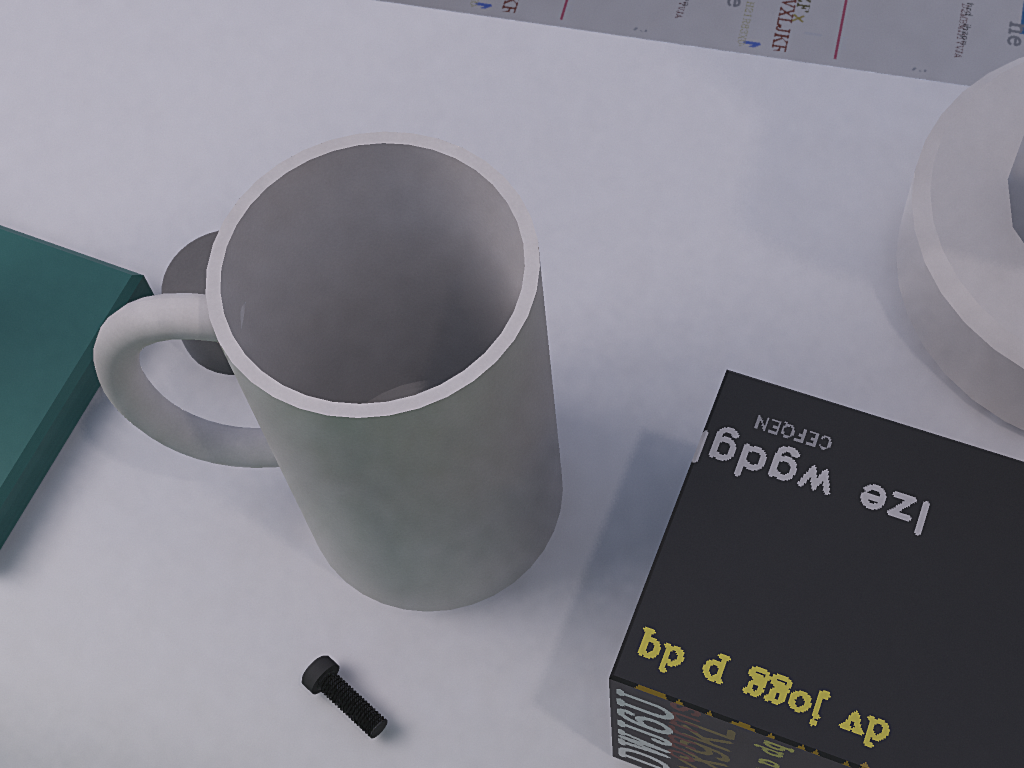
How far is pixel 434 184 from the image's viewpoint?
33.1cm

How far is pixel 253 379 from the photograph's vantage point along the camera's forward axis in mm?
297

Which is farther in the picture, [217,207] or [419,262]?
[217,207]

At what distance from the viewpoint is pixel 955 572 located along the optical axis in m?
0.315

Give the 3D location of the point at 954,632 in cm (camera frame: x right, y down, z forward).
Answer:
(8.9, 5.0, 31.0)

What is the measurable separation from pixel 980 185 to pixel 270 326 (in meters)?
0.185

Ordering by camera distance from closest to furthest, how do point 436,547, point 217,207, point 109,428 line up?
point 436,547
point 109,428
point 217,207

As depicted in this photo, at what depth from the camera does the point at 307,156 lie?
1.052 feet

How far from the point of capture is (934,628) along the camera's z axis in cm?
31.0

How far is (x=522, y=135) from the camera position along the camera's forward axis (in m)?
0.455

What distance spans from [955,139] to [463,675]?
0.617 ft

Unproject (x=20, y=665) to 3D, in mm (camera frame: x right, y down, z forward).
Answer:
(-124, 71, 388)

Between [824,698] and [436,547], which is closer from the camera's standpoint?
[824,698]

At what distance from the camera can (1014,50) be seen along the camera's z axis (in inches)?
55.14

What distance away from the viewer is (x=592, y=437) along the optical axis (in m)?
0.407

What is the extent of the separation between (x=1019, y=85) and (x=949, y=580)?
0.518 feet

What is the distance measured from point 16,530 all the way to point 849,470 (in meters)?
0.219
